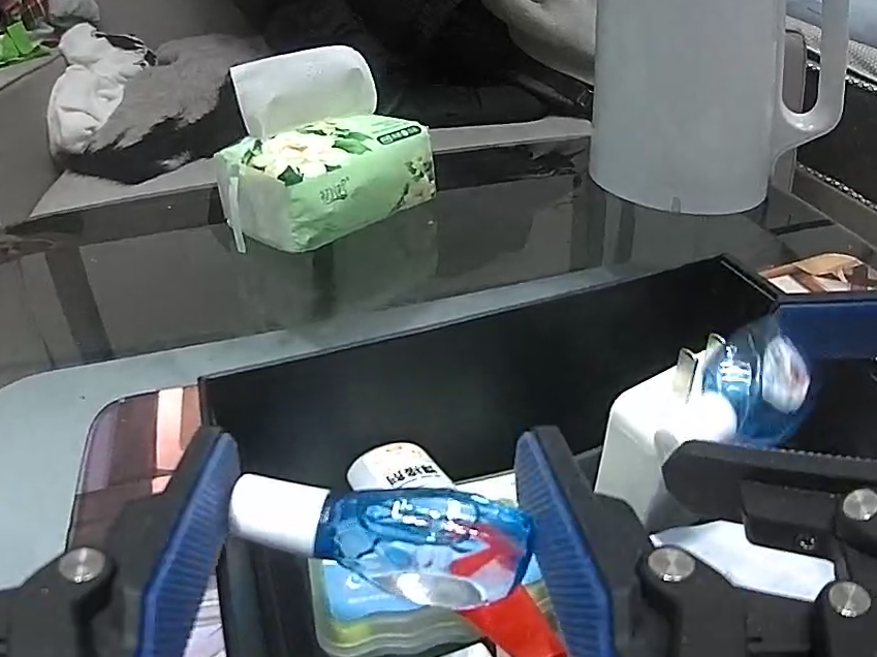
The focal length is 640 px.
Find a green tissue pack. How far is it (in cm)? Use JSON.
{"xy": [326, 173], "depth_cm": 36.7}
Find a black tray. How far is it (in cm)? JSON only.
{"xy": [467, 335], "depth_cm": 17.8}
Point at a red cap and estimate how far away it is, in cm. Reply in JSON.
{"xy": [522, 635], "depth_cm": 12.5}
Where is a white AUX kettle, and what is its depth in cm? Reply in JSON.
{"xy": [688, 44], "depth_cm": 35.8}
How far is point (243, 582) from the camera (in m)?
0.122
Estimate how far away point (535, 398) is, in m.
0.196
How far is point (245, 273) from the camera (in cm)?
38.0
